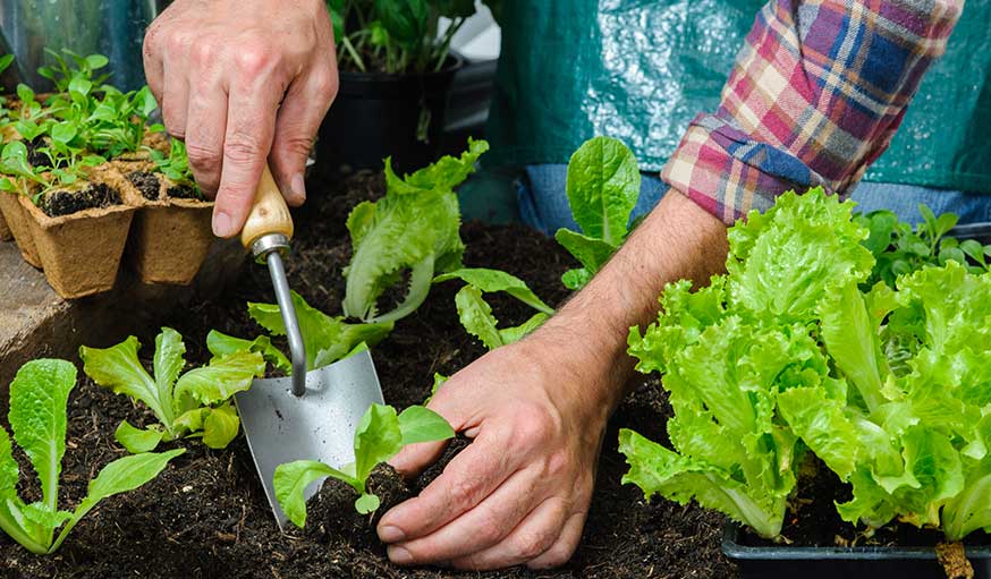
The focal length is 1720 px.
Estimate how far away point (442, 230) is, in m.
1.161
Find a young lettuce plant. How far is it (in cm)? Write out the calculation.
Location: (745, 363)
Endpoints: (684, 502), (816, 189)
Size in pixels = √((816 − 684)² + (502 − 189)²) = 340 px
Real size ≈ 17.5 cm
Depth = focal length × real size / size in pixels = 1720 × 17.5 / 340 = 88.5 cm
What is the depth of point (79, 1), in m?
1.178
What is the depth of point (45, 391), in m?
0.933
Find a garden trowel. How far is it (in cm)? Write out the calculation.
Location: (303, 394)
Endpoints: (265, 167), (316, 490)
Size in pixels = √((316 − 265)² + (490 − 167)²) = 327 px
Real size ≈ 19.3 cm
Depth = focal length × real size / size in pixels = 1720 × 19.3 / 327 = 101.5 cm
